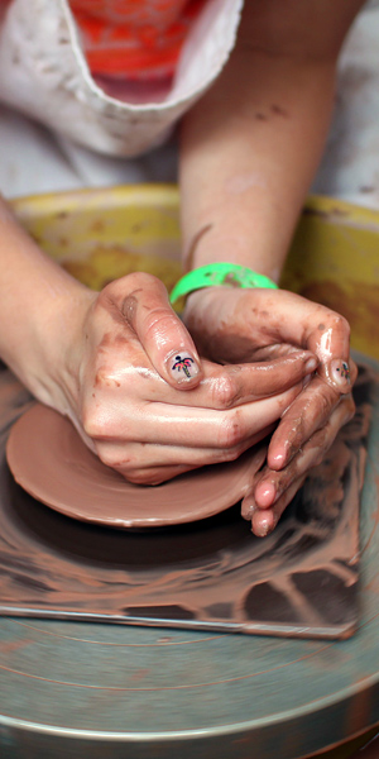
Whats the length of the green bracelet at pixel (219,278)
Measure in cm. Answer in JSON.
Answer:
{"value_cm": 6.3}
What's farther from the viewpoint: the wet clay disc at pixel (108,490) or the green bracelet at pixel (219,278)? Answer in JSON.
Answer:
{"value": "green bracelet"}
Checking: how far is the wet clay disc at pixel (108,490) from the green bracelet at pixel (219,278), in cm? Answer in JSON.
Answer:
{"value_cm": 16.8}
